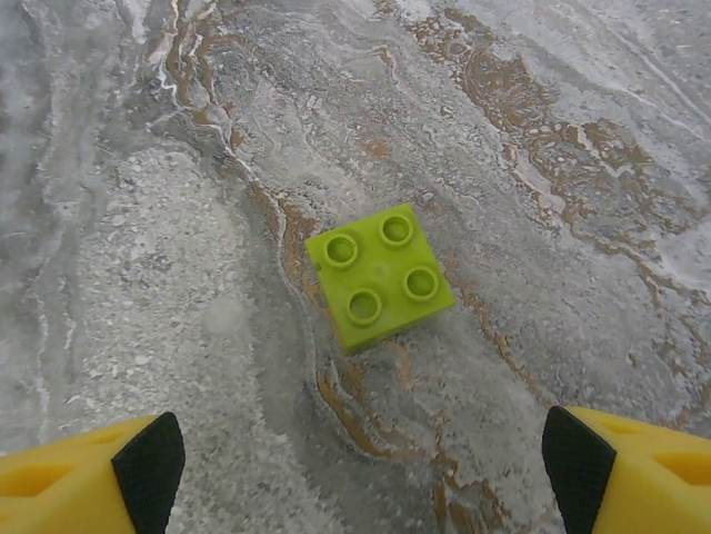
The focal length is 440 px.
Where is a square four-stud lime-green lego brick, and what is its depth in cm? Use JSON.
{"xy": [379, 272], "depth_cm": 11.6}
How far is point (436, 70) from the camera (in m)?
0.159
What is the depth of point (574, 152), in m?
0.151
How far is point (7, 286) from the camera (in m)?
0.131
